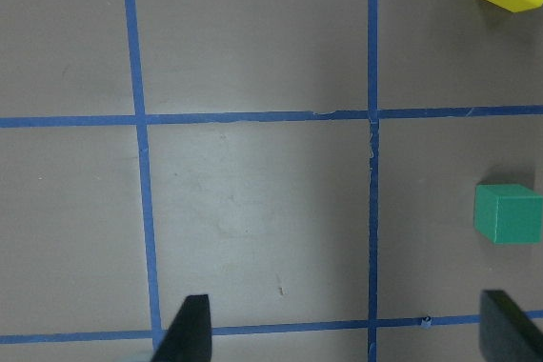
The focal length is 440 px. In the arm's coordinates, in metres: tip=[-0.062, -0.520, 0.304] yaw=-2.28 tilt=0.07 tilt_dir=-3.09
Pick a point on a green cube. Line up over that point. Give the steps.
Green cube: pixel (509, 213)
Going straight down, the gripper lands at: (304, 151)
Offset right in the image ≈ 0.202 m
Offset up in the image ≈ -0.057 m
Image right, in the arm's axes = (cos(yaw), sin(yaw)) = (cos(-2.28), sin(-2.28)) = (-0.651, -0.759)
Image up, in the arm's axes = (-sin(yaw), cos(yaw)) = (0.759, -0.651)
Move = offset right × image right + offset up × image up = 0.202 × (-0.651, -0.759) + (-0.057) × (0.759, -0.651) = (-0.175, -0.116) m
Target = tip + move = (-0.062, -0.520) + (-0.175, -0.116) = (-0.237, -0.636) m
Distance to move = √((-0.175)² + (-0.116)²) = 0.210 m
Lined up already (within 0.02 m)? 0.210 ≥ 0.02, so no
